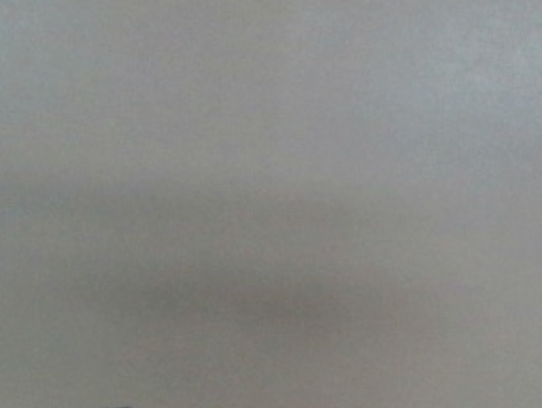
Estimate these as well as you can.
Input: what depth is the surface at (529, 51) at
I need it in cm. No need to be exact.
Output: 58
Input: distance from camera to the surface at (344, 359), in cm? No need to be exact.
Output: 64
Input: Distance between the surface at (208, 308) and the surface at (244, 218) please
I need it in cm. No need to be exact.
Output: 9
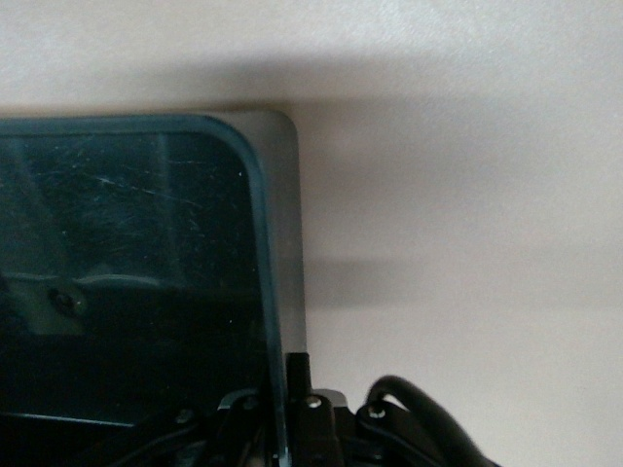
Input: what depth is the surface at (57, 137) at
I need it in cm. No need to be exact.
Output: 19
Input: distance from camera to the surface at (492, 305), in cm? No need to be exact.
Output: 21
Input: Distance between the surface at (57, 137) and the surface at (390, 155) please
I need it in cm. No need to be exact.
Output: 17
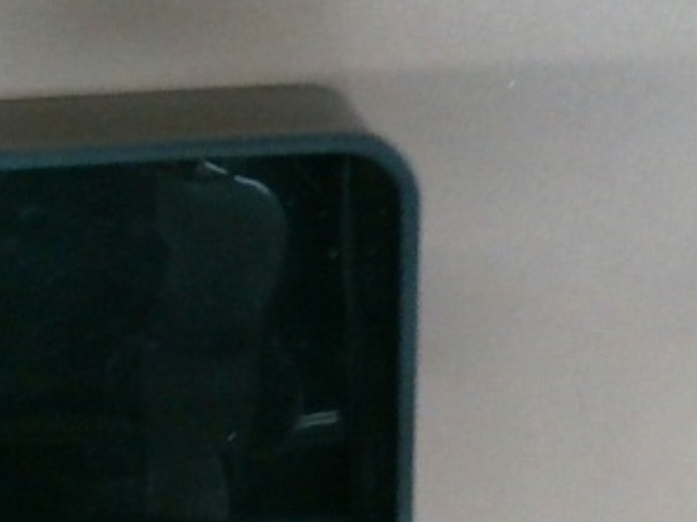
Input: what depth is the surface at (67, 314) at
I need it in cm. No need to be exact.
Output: 31
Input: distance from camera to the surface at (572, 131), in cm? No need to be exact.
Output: 29
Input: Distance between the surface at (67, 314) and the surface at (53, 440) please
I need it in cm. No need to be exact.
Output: 5
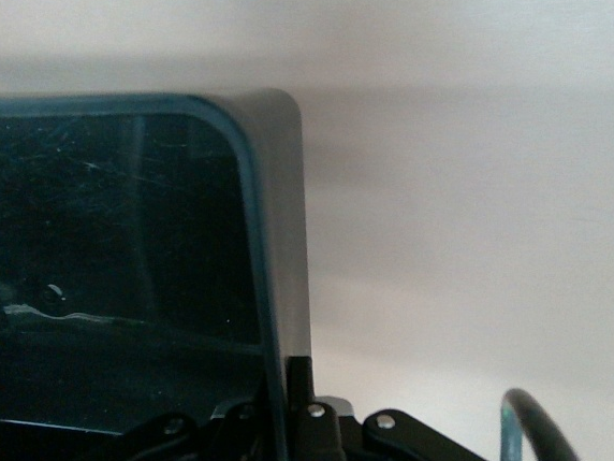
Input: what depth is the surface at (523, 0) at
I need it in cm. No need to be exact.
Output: 26
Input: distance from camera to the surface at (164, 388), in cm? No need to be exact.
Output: 26
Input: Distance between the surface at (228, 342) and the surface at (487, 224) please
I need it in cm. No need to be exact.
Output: 23
